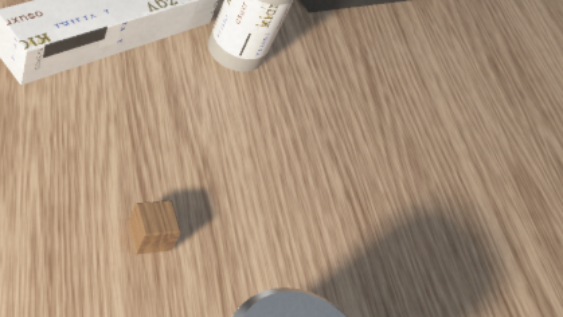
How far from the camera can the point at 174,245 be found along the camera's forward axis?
1.551 feet

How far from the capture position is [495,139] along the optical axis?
0.67 m

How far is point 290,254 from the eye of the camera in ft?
1.68

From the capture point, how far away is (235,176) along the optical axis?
0.54 m
